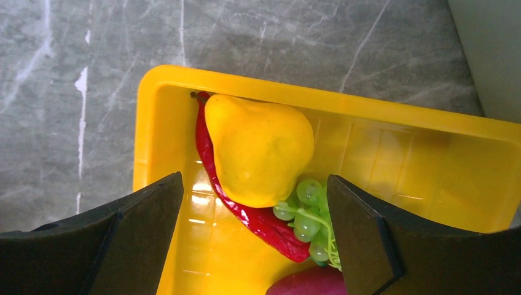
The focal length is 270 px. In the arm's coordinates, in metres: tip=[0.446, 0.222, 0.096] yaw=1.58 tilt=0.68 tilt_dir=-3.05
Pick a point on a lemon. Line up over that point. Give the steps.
Lemon: pixel (258, 150)
Going straight down, the gripper lands at: (258, 170)
Gap right in the image ≈ 0.000 m
Gap up in the image ≈ 0.012 m
Image right, in the arm's axes = (cos(yaw), sin(yaw)) = (cos(1.58), sin(1.58)) = (-0.009, 1.000)
Image up, in the arm's axes = (-sin(yaw), cos(yaw)) = (-1.000, -0.009)
Move = gap right · image right + gap up · image up = 0.000 · (-0.009, 1.000) + 0.012 · (-1.000, -0.009) = (-0.012, 0.000) m
Target = tip + move = (0.446, 0.222) + (-0.012, 0.000) = (0.434, 0.222) m
Length of the move = √((-0.012)² + 0.000²) = 0.012 m
Lined up before the move (within 0.02 m)? 0.012 < 0.02, so yes
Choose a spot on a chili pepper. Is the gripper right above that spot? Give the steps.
Chili pepper: pixel (261, 226)
Going straight down, the gripper lands at: (258, 170)
Gap right in the image ≈ -0.001 m
Gap up in the image ≈ -0.057 m
Image right, in the arm's axes = (cos(yaw), sin(yaw)) = (cos(1.58), sin(1.58)) = (-0.009, 1.000)
Image up, in the arm's axes = (-sin(yaw), cos(yaw)) = (-1.000, -0.009)
Move = gap right · image right + gap up · image up = -0.001 · (-0.009, 1.000) + (-0.057) · (-1.000, -0.009) = (0.057, 0.000) m
Target = tip + move = (0.446, 0.222) + (0.057, 0.000) = (0.503, 0.222) m
Length of the move = √(0.057² + 0.000²) = 0.057 m
Lined up (within 0.02 m)? 0.057 ≥ 0.02, so no
